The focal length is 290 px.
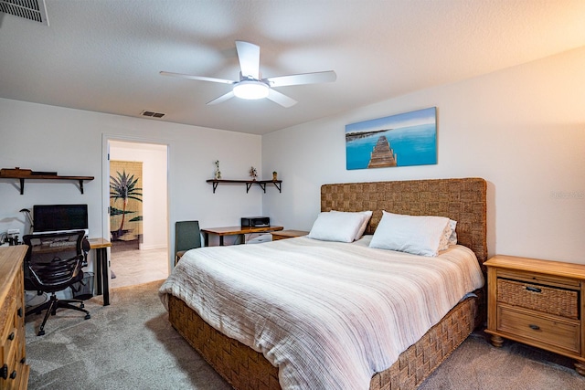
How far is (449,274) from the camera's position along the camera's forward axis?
2141 millimetres

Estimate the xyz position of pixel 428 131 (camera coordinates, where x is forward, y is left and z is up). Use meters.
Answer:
(3.08, -1.42, 0.67)

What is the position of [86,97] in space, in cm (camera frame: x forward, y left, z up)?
(322, 226, 107)

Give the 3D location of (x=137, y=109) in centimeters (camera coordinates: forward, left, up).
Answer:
(368, 194, 107)

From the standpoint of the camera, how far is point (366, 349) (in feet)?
4.45

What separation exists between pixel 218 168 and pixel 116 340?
2.93 metres

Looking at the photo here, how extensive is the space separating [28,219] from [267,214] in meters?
3.24

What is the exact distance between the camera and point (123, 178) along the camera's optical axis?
23.2 ft

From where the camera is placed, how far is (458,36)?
2.02m

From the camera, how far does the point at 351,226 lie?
3.30m

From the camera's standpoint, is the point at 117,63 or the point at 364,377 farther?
the point at 117,63

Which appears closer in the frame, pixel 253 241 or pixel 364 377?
pixel 364 377

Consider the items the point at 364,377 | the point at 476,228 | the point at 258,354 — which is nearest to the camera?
the point at 364,377

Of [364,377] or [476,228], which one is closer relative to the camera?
[364,377]

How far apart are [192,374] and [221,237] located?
2.48 metres

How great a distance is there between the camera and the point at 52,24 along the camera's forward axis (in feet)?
6.08

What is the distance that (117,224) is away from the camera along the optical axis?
7184 millimetres

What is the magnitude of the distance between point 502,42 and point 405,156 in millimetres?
1359

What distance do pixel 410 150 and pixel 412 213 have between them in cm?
69

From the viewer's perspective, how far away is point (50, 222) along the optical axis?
133 inches

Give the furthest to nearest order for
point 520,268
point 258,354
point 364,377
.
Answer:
point 520,268 > point 258,354 > point 364,377

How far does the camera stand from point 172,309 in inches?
106

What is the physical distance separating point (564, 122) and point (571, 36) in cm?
64
